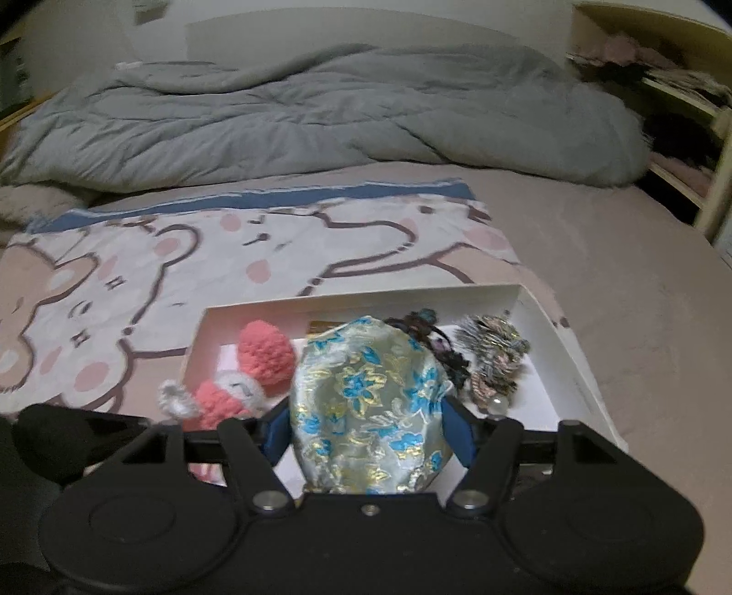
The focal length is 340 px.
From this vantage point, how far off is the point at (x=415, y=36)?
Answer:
Roughly 83.8 centimetres.
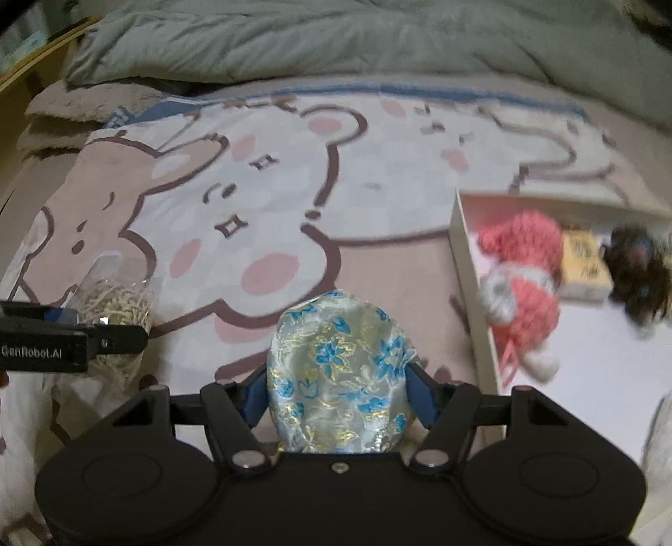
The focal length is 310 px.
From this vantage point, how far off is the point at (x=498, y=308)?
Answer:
Roughly 15.7 centimetres.
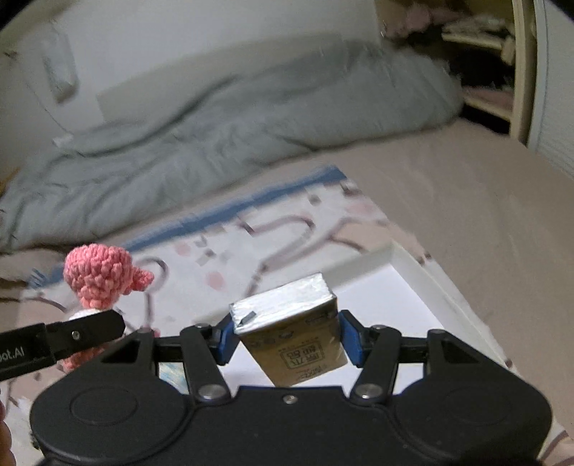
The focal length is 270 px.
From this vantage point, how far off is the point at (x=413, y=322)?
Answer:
Roughly 32.6 centimetres.
